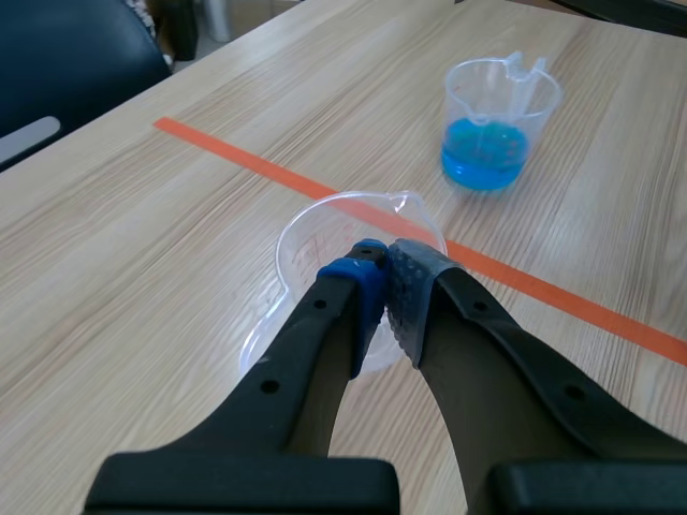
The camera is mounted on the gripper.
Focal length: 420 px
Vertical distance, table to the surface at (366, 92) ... 0.0 centimeters.
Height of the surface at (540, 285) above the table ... 0.0 centimeters.
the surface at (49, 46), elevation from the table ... 2.9 centimeters.
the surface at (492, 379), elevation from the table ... 19.6 centimeters.
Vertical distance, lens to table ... 26.5 centimeters.
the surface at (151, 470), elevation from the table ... 21.9 centimeters.
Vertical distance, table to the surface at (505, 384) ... 19.9 centimeters.
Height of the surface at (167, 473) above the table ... 21.9 centimeters.
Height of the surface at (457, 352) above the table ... 18.8 centimeters.
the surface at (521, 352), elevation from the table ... 20.3 centimeters.
